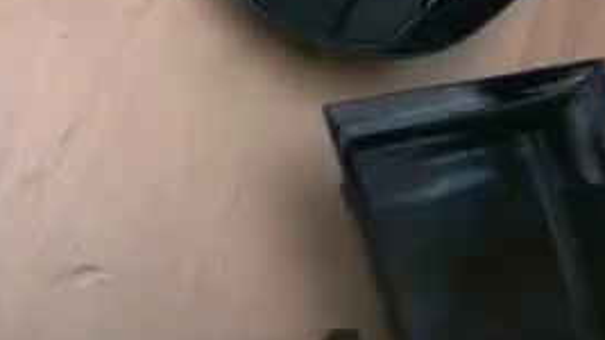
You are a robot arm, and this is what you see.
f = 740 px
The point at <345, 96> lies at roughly 0.127 meters from the camera.
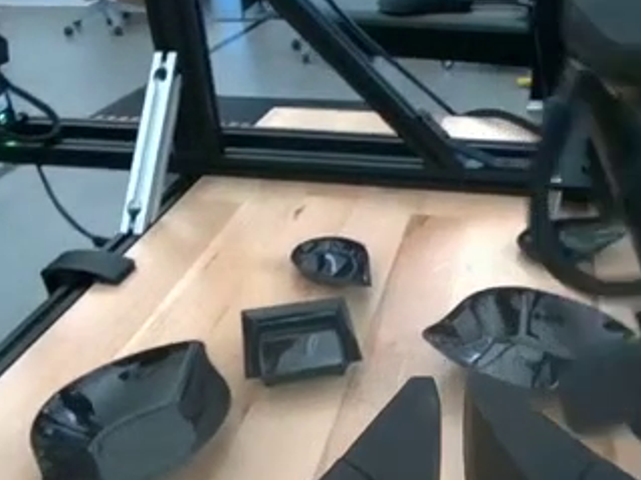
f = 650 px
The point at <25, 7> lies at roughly 5.395 meters from the camera.
